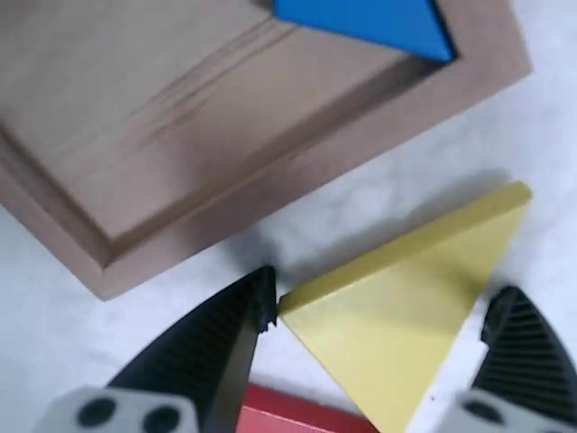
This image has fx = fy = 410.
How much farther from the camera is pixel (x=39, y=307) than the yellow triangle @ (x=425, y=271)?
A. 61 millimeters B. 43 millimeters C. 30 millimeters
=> C
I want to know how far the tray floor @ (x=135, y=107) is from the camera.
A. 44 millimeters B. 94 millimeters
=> B
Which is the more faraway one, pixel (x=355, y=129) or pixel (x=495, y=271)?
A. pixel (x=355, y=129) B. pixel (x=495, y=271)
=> B
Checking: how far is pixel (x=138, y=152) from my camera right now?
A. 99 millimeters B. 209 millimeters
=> A
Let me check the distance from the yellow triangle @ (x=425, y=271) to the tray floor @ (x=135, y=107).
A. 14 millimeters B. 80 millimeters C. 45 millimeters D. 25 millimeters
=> B
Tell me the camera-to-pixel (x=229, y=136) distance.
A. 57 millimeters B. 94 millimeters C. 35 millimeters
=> B
